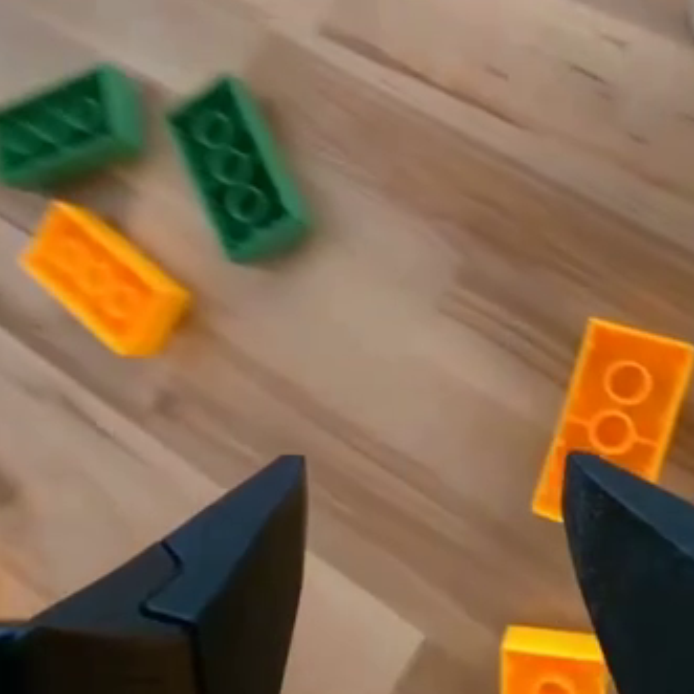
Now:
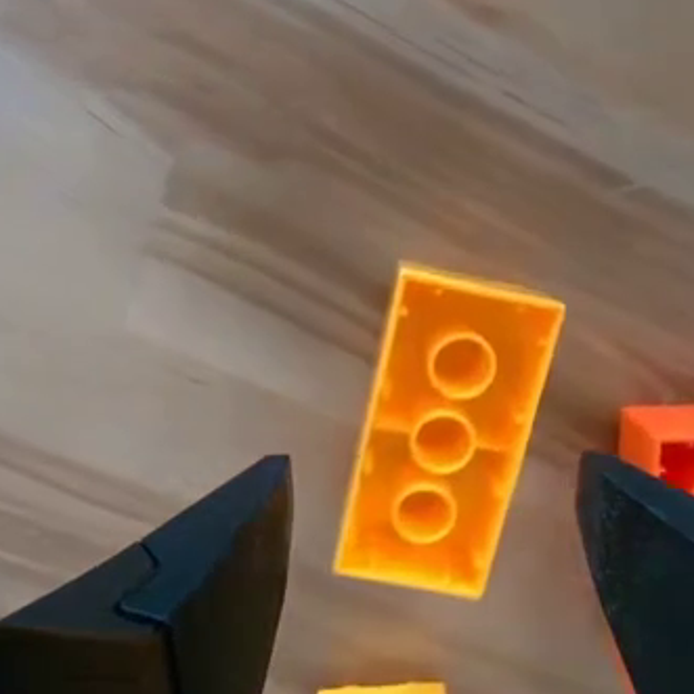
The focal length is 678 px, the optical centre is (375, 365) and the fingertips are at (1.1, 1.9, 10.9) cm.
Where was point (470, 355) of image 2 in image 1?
[633, 376]
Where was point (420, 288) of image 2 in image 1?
[602, 330]
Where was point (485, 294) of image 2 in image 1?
[644, 337]
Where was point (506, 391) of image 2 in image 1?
[656, 402]
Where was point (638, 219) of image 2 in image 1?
out of view
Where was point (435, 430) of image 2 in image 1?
[607, 424]
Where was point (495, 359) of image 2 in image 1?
[649, 380]
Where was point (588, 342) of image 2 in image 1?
out of view
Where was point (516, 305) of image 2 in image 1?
[665, 345]
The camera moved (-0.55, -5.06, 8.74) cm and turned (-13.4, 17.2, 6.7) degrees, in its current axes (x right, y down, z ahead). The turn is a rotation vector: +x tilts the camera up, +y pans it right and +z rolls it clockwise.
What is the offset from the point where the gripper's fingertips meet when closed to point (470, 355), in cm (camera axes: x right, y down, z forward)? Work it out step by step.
Match in image 1: (633, 376)
Lens distortion: small
Corrected for the turn = (633, 376) rotated by (13.4, -17.2, -6.7) degrees = (412, 201)
Parallax in y = 201 − 355 = -154 px
Pixels from centre = 201 − 365 = -164 px
Depth = (focal length × move down − pixels from centre × move ahead) / parallax = (678 × (-5.06) − (-164) × 8.74) / (-154) = (-3430.68 − (-1433.36)) / (-154) = -1997.32 / (-154) = 13.0 cm
Right of the camera = (x − centre x) × depth / focal length = (470 − 375) × 13.0 / 678 = 1.8 cm
Down from the camera = (y − centre y) × depth / focal length = (355 − 365) × 13.0 / 678 = -0.2 cm
From the fingertips = (right, down, depth) − fingertips = (1.8, -0.2, 13.0) − (1.1, 1.9, 10.9) = (0.7, -2.1, 2.1) cm
Would closing now pinch that exact spot? no
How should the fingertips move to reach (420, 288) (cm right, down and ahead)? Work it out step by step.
Match in image 1: (602, 330)
Lens distortion: small
Corrected for the turn = (602, 330) rotated by (13.4, -17.2, -6.7) degrees = (380, 157)
Parallax in y = 157 − 288 = -131 px
Pixels from centre = 157 − 365 = -208 px
Depth = (focal length × move down − pixels from centre × move ahead) / parallax = (678 × (-5.06) − (-208) × 8.74) / (-131) = (-3430.68 − (-1817.92)) / (-131) = -1612.76 / (-131) = 12.3 cm
Right of the camera = (x − centre x) × depth / focal length = (420 − 375) × 12.3 / 678 = 0.8 cm
Down from the camera = (y − centre y) × depth / focal length = (288 − 365) × 12.3 / 678 = -1.4 cm
From the fingertips = (right, down, depth) − fingertips = (0.8, -1.4, 12.3) − (1.1, 1.9, 10.9) = (-0.3, -3.3, 1.4) cm
Would closing now pinch that exact spot? no
